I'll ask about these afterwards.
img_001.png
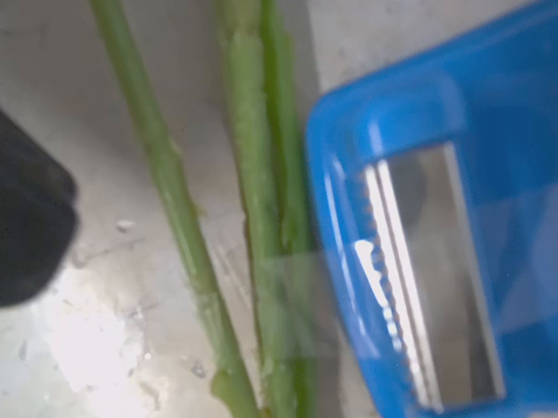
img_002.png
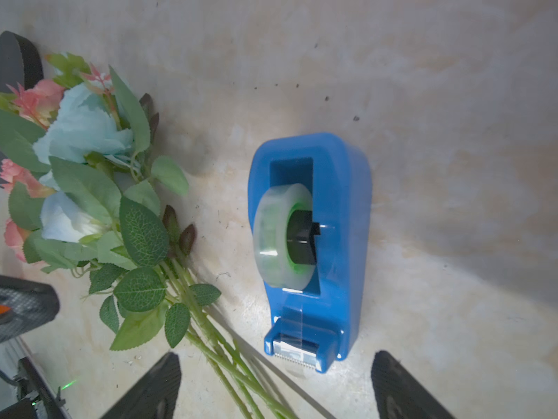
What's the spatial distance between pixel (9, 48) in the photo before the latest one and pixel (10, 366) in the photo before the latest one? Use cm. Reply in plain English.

Close to 5.8 cm.

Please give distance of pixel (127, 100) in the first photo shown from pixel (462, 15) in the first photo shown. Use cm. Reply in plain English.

Straight line: 6.1 cm.

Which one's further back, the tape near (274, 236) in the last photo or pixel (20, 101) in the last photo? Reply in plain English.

Pixel (20, 101) in the last photo, it's more distant.

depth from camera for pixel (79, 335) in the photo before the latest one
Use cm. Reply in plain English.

Depth: 9.1 cm.

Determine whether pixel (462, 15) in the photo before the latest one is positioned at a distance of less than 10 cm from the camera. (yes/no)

Yes

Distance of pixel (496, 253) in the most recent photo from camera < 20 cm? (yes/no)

Yes

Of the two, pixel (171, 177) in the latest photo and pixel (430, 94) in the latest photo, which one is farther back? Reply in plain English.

Pixel (171, 177) in the latest photo is further.

